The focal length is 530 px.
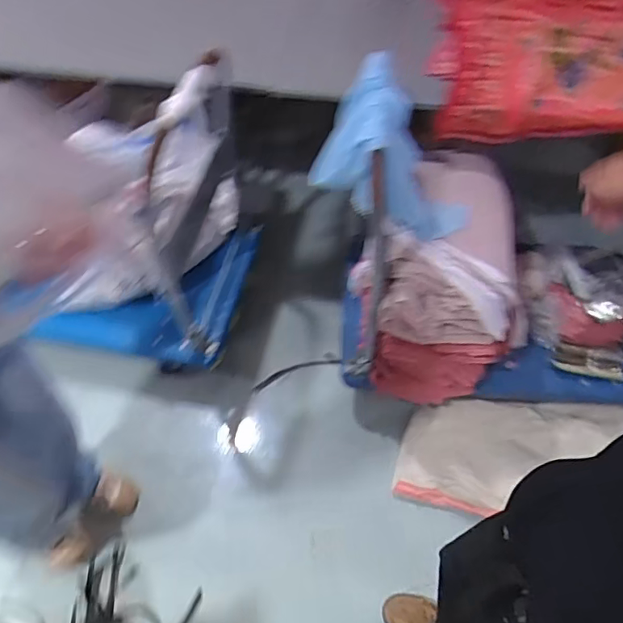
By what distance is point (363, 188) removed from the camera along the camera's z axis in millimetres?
1080

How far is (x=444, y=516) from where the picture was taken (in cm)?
137.0

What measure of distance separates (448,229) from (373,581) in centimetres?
88.4

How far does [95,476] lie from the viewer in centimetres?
140.0

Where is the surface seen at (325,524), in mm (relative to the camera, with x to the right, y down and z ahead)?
(38, 568, 1409)

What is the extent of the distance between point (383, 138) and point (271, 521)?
1.02 m

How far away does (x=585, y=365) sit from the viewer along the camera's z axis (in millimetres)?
1428

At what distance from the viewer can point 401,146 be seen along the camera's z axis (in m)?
1.12

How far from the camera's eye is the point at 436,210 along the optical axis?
4.139 feet

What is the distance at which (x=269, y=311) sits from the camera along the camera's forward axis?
1.71m

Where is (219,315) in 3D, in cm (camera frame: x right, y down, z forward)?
(-28.6, 1.4, 163.1)

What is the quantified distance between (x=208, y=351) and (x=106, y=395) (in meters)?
0.33

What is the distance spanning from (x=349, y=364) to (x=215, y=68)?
817mm

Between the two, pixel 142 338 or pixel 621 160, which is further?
pixel 142 338

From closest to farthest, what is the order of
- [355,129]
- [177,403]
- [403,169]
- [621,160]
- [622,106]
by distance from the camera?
[621,160], [355,129], [403,169], [622,106], [177,403]

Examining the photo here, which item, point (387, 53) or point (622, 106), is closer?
point (387, 53)

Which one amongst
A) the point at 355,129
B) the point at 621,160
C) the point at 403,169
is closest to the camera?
the point at 621,160

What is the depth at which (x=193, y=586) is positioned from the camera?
132.5cm

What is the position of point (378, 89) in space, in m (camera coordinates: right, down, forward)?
(0.138, -0.460, 1.092)

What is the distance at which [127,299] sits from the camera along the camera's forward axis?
1.49 metres

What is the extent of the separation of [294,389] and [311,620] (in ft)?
2.03

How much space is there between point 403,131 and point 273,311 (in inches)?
31.10

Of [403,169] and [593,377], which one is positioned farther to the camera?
[593,377]
